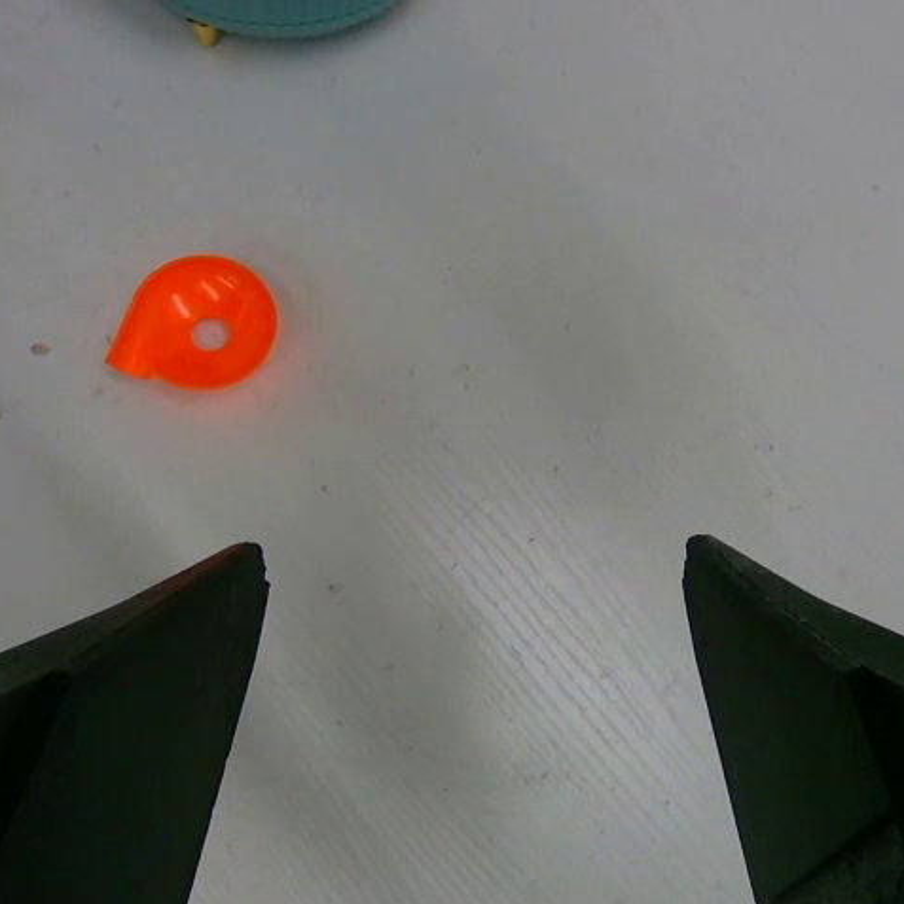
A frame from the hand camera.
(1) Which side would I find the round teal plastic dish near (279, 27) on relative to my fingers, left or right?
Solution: Should be left.
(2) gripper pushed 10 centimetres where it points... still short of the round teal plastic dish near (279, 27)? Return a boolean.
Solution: True
